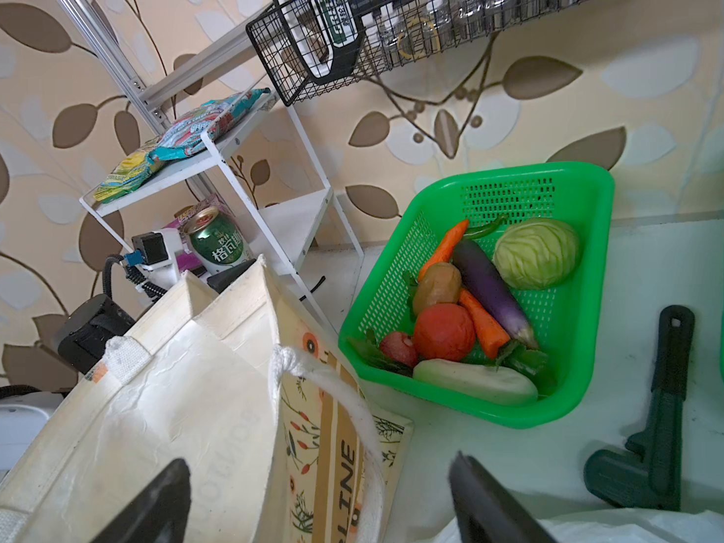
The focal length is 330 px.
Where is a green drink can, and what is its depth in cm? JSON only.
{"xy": [219, 245], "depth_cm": 47.5}
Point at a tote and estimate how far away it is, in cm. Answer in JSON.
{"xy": [226, 387], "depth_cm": 35.9}
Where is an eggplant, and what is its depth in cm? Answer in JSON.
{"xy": [482, 282], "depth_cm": 45.6}
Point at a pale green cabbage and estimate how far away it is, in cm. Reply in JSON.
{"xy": [538, 245], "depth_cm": 39.9}
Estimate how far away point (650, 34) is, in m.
0.357
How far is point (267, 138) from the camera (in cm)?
67.7
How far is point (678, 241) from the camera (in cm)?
41.8
